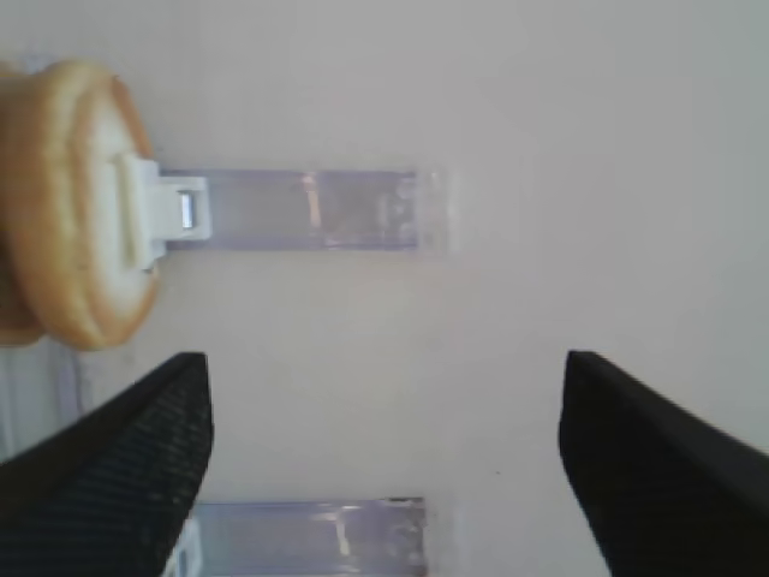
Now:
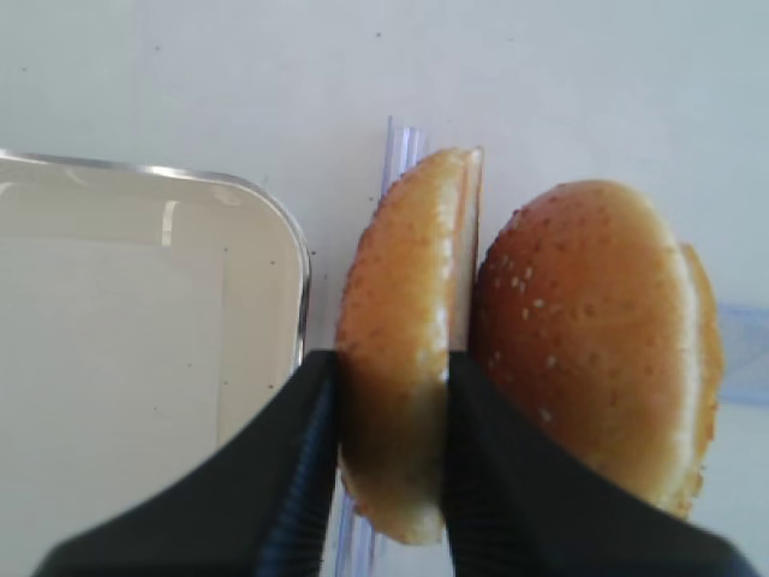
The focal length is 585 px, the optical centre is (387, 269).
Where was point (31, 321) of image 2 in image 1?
out of view
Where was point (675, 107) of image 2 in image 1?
[247, 17]
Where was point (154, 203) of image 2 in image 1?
out of view
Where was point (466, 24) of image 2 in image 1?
out of view
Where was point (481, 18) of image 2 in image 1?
out of view
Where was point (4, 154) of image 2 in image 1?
out of view
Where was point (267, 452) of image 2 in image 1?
on the gripper
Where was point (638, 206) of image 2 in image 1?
[57, 69]
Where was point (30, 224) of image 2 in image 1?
out of view
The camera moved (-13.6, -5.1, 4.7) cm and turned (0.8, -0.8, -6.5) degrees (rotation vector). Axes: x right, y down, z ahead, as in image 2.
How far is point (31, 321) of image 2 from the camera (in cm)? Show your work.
In image 1: out of view, so can't triangulate
Estimated depth ≈ 20.3 cm
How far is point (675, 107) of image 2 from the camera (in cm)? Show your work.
In image 1: (247, 17)
Lens distortion: small
With the camera's turn undone = (247, 17) rotated by (-0.8, 0.8, 6.5) degrees = (285, 14)
Parallax in x = 285 - 675 = -390 px
Pixels from centre = 285 - 387 = -102 px
Depth = (focal length · move right - pixels from centre · move ahead) / parallax = (585 · (-13.6) - (-102) · 4.7) / (-390) = (-7956 - (-479.4)) / (-390) = -7476.6 / (-390) = 19.2 cm
